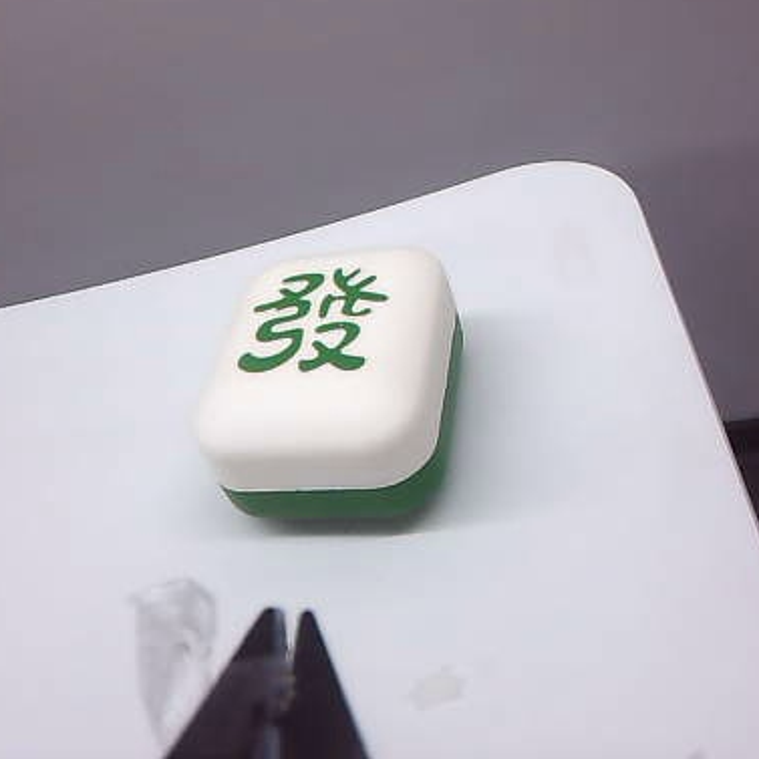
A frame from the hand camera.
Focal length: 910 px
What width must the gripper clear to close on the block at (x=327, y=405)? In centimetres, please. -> 8.8 centimetres
